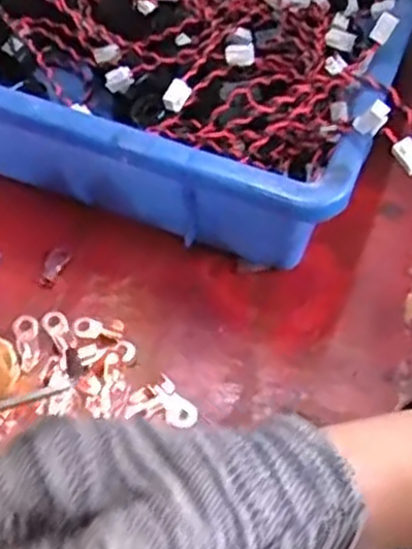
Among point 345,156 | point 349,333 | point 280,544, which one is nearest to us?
point 280,544

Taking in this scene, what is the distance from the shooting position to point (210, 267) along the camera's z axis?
0.399 m

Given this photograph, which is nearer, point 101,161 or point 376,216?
point 101,161

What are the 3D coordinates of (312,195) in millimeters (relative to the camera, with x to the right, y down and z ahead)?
(45, -34, 329)

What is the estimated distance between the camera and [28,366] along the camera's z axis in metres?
0.359

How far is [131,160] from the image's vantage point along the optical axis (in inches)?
13.62

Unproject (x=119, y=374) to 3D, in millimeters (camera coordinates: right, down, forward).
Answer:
(-40, 45, 357)

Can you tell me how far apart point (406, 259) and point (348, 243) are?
0.031 meters

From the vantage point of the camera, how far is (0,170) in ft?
1.381

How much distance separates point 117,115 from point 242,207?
150 millimetres

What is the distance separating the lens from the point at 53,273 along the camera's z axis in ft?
1.282

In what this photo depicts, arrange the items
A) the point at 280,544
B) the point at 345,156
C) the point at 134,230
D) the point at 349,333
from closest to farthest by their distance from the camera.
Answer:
the point at 280,544 < the point at 345,156 < the point at 349,333 < the point at 134,230

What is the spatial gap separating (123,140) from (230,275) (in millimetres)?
96

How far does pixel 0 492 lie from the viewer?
0.635 feet

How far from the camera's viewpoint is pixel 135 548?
0.596 ft

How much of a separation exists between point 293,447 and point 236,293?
0.174m

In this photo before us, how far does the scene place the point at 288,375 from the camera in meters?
0.363

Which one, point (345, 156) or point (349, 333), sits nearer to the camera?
point (345, 156)

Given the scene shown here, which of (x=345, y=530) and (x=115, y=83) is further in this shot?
(x=115, y=83)

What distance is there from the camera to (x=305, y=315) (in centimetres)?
38.2

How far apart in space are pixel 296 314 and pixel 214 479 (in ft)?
0.624

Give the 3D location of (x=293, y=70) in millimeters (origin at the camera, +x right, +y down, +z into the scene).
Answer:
(47, -110, 415)

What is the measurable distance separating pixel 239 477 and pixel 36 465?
0.052 metres
